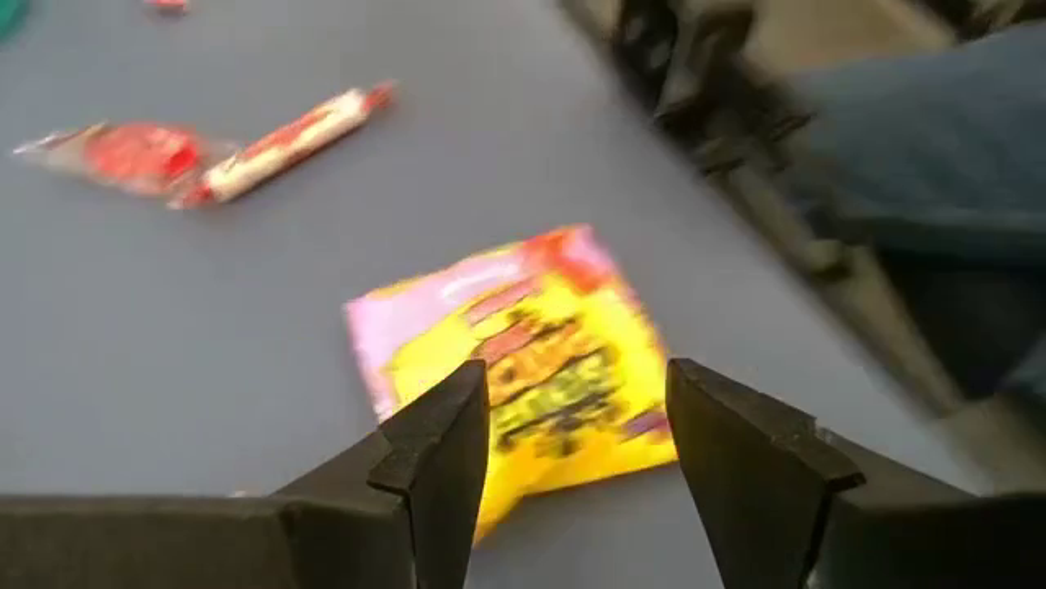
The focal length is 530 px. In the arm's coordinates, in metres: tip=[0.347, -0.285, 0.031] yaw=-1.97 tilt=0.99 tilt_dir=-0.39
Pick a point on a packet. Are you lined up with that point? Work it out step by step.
Packet: pixel (528, 308)
Spot straight below the gripper: (571, 426)
Error right in the picture ≈ -0.010 m
Error up in the picture ≈ 0.032 m
Picture right, in the arm's axes = (cos(yaw), sin(yaw)) = (cos(-1.97), sin(-1.97)) = (-0.389, -0.921)
Picture up, in the arm's axes = (-sin(yaw), cos(yaw)) = (0.921, -0.389)
Move = error right × picture right + error up × picture up = -0.010 × (-0.389, -0.921) + 0.032 × (0.921, -0.389) = (0.033, -0.003) m
Goal = tip + move = (0.347, -0.285) + (0.033, -0.003) = (0.380, -0.288) m
Distance to move = √(0.033² + (-0.003)²) = 0.033 m
Lined up (within 0.02 m)? 0.033 ≥ 0.02, so no
